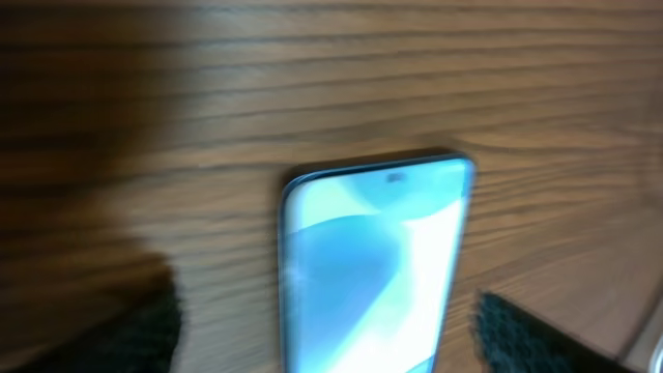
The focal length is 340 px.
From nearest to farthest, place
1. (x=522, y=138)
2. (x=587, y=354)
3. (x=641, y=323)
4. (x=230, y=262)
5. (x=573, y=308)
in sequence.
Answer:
(x=587, y=354), (x=230, y=262), (x=522, y=138), (x=573, y=308), (x=641, y=323)

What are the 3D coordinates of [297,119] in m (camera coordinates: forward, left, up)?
(0.097, 0.010, 0.020)

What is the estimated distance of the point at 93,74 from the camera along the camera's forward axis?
2.80 inches

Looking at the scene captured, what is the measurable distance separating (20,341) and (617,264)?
0.365 metres

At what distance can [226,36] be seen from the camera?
3.21 inches

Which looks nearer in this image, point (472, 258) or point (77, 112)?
point (77, 112)

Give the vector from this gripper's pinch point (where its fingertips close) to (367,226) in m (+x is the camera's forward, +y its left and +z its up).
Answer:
(0.015, -0.012, 0.021)

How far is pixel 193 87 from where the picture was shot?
8.2 cm

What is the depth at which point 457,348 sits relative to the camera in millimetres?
189

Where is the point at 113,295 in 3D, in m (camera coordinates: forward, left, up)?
(0.089, 0.058, -0.029)

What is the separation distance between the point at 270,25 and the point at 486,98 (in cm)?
9.0

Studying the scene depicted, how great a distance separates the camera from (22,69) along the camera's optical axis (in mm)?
66

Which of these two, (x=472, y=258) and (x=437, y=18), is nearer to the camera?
(x=437, y=18)

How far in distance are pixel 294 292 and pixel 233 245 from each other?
0.025m

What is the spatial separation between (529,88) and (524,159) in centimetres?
3.3

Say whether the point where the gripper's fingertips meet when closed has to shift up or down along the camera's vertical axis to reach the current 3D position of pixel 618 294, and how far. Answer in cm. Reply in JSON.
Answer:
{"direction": "down", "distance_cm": 6.3}

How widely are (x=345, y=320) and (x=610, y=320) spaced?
1.088ft

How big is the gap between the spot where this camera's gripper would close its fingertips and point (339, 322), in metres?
0.030

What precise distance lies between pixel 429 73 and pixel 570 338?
0.280 ft

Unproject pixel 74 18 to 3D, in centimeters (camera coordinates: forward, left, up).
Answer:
(6.7, 5.2, 3.4)

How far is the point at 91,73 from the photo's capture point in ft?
0.233

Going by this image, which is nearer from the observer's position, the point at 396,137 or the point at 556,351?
the point at 556,351

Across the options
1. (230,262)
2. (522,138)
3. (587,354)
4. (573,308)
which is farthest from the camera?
(573,308)

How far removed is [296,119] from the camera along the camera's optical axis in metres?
0.097

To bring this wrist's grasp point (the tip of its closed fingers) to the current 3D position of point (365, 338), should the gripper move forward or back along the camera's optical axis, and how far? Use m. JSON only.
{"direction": "forward", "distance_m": 0.035}

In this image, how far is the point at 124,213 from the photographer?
0.274ft

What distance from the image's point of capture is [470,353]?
199mm
